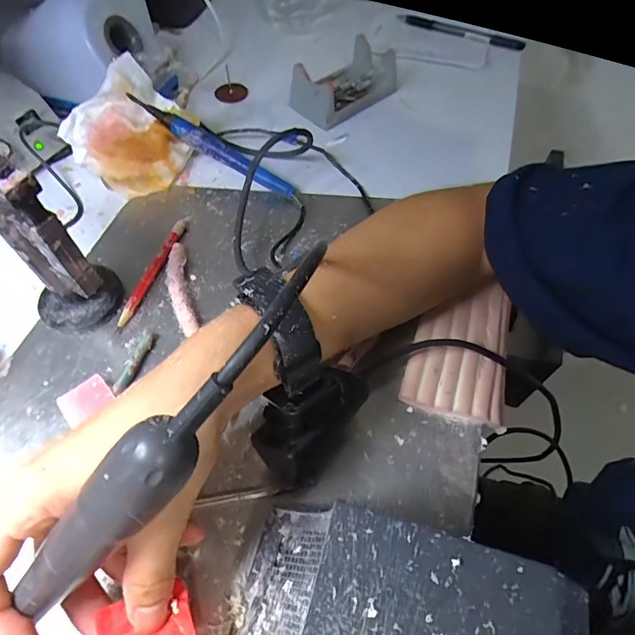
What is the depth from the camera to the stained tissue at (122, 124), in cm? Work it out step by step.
Edge pixels: (74, 107), (170, 186)
Actual size across the view ~ 11.3 cm
Apparent size = sqrt((170 - 74)**2 + (186 - 107)**2) = 124 px
Focal length ~ 440 px
Depth = focal length * actual size / apparent size = 440 * 11.3 / 124 = 40.1 cm
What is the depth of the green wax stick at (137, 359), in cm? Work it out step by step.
Edge pixels: (151, 332), (115, 395)
Actual size across the view ~ 5.1 cm
Apparent size = sqrt((151 - 115)**2 + (395 - 332)**2) = 73 px
Depth = focal length * actual size / apparent size = 440 * 5.1 / 73 = 30.7 cm
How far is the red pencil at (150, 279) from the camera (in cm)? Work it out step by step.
Edge pixels: (186, 218), (118, 328)
Actual size across the view ~ 10.4 cm
Apparent size = sqrt((186 - 118)**2 + (328 - 218)**2) = 129 px
Depth = focal length * actual size / apparent size = 440 * 10.4 / 129 = 35.5 cm
